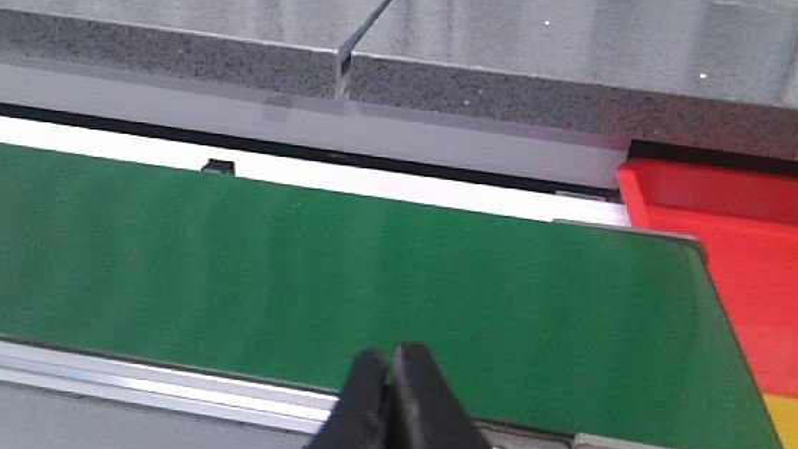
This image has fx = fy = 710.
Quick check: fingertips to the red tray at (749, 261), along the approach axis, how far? Only counting the approach direction, the red tray at (749, 261) is forward of the fingertip plane by 345 millimetres.
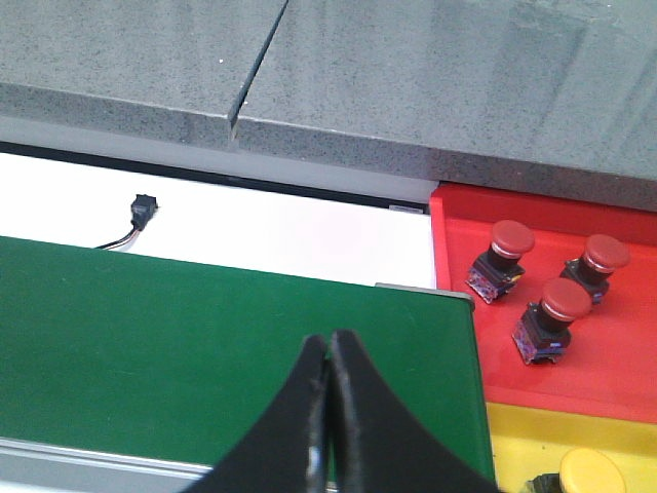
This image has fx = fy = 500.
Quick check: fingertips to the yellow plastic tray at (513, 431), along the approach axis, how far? Only counting the approach direction, the yellow plastic tray at (513, 431) is forward of the fingertip plane by 212 millimetres.
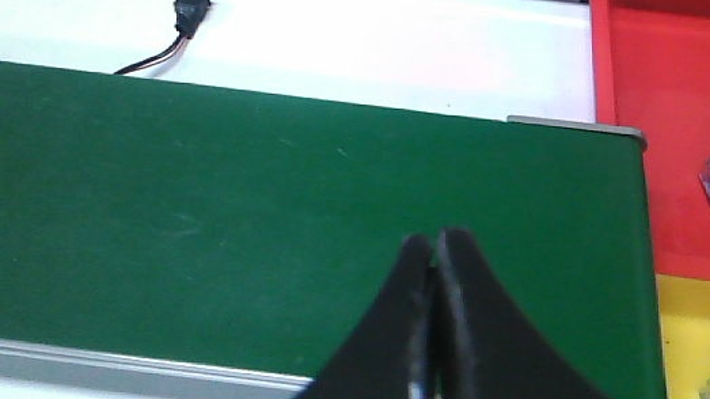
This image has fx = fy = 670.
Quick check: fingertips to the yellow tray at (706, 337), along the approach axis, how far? Only counting the approach direction, the yellow tray at (706, 337) is forward of the fingertip plane by 211 millimetres.
